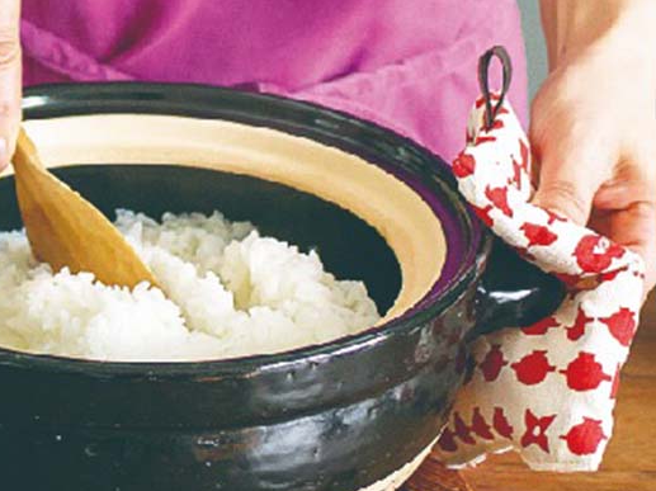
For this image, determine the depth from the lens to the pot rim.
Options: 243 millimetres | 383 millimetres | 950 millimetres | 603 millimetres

950 millimetres

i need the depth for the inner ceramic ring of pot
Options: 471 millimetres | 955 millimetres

955 millimetres

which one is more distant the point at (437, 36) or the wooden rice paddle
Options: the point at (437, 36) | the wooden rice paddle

the point at (437, 36)

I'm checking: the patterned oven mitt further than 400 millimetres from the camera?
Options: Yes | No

Yes

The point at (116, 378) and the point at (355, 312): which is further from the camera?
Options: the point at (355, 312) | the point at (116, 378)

the point at (355, 312)

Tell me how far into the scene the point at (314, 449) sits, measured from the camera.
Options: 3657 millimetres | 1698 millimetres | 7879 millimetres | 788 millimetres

788 millimetres

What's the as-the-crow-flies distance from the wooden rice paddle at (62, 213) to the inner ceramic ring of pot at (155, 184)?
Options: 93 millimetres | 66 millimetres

66 millimetres

